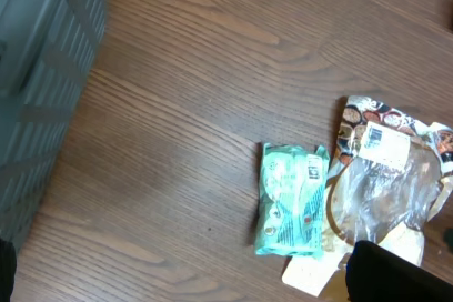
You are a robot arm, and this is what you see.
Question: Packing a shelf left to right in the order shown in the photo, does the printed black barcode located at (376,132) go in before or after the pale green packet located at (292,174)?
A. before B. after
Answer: B

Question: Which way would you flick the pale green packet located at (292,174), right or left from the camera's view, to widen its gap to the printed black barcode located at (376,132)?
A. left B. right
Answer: A

